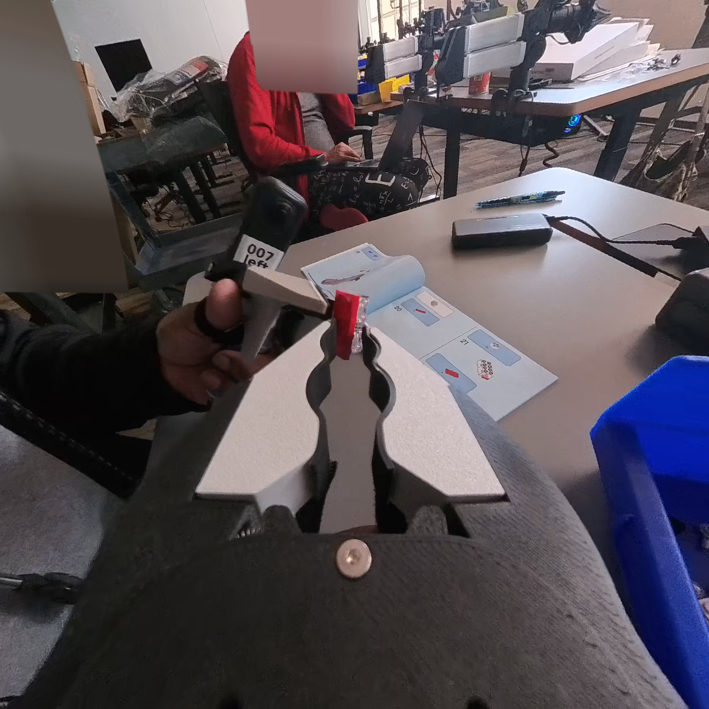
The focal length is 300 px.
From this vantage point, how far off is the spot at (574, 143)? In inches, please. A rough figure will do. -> Close to 121 inches.
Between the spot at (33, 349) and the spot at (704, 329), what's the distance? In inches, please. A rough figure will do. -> Best guess: 23 inches.
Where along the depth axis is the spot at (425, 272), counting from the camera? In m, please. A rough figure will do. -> Close to 0.42 metres.
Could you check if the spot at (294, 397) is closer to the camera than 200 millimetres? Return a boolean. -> True
